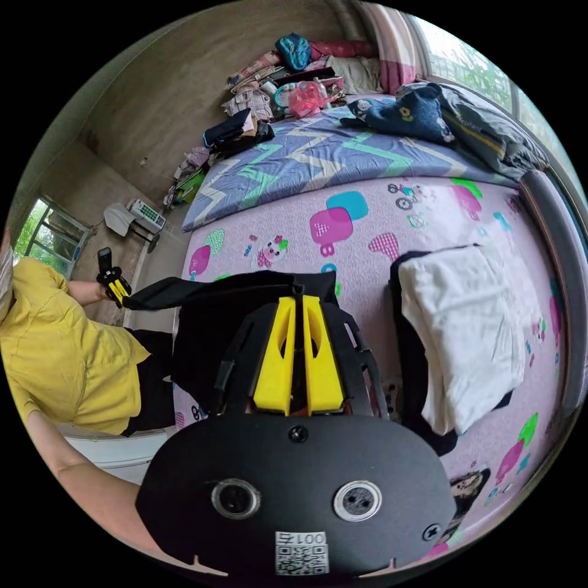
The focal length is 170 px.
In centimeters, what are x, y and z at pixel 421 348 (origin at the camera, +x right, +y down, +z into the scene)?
(20.2, 7.8, 22.8)

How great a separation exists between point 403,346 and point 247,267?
0.465 meters

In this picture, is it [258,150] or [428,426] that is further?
[258,150]

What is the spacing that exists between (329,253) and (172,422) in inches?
31.85

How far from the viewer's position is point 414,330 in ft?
0.792

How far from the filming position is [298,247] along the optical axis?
0.479 m

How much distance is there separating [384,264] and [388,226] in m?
0.124

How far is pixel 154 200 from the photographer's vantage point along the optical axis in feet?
8.146

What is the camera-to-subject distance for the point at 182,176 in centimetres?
207.7

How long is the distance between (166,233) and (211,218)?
2.766 metres

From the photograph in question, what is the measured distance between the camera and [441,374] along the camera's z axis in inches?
7.77

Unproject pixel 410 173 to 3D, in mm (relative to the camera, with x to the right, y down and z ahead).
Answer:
(400, -439, 419)

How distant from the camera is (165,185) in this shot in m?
2.227

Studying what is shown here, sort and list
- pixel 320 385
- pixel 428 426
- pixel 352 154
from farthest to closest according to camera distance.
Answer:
pixel 352 154, pixel 428 426, pixel 320 385

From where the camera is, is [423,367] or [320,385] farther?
[423,367]

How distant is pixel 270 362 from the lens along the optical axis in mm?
74

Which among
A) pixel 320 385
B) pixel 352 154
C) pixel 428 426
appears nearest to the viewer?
pixel 320 385

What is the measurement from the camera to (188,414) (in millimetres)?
444

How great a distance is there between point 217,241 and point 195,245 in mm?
148

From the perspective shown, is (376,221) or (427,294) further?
(376,221)

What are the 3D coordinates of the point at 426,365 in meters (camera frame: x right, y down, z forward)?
(0.209, 0.105, 0.216)

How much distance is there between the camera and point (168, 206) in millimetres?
2494

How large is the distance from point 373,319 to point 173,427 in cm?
80.5
